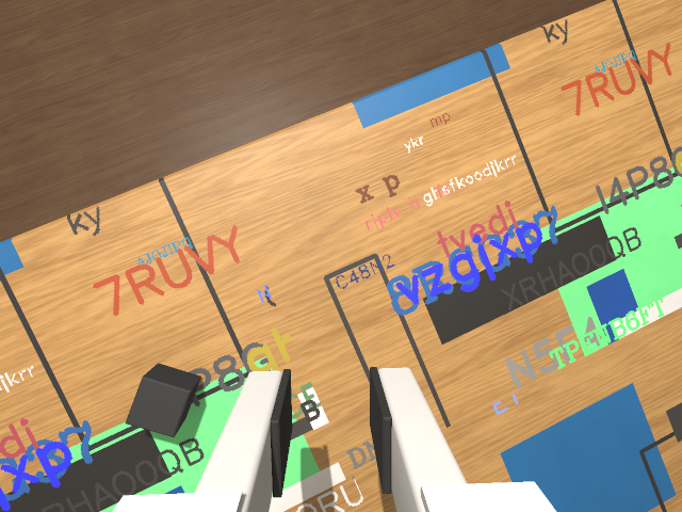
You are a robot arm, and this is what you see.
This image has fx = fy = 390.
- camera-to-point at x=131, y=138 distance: 0.817 metres
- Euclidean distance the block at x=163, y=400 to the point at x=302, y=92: 0.789 metres
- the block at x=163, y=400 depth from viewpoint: 0.200 metres
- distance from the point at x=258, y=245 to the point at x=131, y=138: 0.744 metres
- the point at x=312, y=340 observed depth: 0.234 metres
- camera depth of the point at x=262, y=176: 0.228 metres
